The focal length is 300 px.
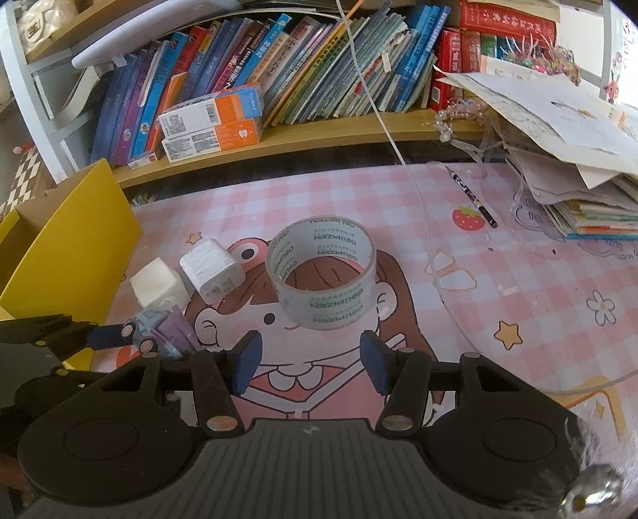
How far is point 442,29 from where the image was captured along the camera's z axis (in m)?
0.294

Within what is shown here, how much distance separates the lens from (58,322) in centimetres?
15.8

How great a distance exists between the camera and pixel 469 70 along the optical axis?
35.3cm

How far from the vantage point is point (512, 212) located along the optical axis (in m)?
0.278

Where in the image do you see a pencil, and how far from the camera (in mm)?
[475, 200], 295 mm

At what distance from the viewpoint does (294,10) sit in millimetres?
287

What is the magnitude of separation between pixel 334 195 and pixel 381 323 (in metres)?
0.176

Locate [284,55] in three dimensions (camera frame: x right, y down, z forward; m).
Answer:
(-0.035, -0.296, 0.342)

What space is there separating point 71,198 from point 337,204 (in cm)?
28.9

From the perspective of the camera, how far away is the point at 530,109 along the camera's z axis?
18.0 centimetres

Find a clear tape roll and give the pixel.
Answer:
(323,308)

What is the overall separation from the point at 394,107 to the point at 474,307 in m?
0.339

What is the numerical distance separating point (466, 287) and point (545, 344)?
8.7 cm

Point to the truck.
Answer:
(168, 331)

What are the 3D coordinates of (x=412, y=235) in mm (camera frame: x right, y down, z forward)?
(100, -29, 276)

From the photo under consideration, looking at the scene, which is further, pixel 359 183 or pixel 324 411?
pixel 359 183

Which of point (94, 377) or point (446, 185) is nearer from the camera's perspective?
point (94, 377)

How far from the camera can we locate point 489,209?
28.7 cm

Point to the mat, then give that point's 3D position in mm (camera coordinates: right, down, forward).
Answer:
(518, 280), at (189, 13, 219)

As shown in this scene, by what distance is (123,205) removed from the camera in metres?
0.310

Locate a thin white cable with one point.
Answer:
(402, 160)

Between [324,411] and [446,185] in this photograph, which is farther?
[446,185]
